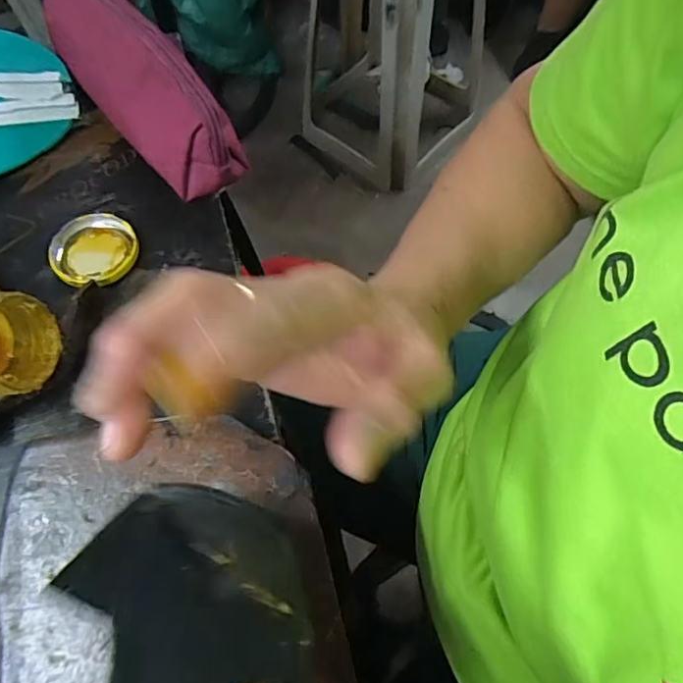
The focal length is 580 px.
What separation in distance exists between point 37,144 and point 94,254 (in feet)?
0.41

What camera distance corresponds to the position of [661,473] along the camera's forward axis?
0.678ft

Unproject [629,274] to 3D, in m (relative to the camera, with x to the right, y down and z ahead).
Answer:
(0.109, -0.025, 0.222)

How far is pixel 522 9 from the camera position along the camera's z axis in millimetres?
1586

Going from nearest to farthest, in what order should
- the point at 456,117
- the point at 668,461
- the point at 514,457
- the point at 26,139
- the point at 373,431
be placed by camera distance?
the point at 373,431 < the point at 668,461 < the point at 514,457 < the point at 26,139 < the point at 456,117

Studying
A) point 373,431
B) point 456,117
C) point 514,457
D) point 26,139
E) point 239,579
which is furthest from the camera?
point 456,117

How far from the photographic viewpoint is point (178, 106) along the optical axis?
406mm

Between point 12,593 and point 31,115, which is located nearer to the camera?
point 12,593

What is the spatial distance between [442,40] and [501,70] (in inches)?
7.62

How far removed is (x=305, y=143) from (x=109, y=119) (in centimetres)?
106.0

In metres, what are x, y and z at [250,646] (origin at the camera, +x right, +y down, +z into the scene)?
(-0.035, 0.116, 0.214)

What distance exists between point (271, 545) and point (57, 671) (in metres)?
0.13

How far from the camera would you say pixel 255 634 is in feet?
0.72

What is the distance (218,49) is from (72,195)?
1200 mm

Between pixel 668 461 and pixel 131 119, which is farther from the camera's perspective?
pixel 131 119

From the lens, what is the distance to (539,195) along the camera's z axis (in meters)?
0.33

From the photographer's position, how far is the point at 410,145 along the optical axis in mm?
1341

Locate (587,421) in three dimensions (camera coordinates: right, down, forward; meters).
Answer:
(0.098, 0.032, 0.231)

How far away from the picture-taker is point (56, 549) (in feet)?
0.99

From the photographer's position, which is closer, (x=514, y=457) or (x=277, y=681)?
(x=277, y=681)

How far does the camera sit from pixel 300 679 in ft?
0.69

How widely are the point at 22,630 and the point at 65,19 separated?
432 millimetres

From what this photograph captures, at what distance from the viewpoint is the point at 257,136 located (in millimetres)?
1448
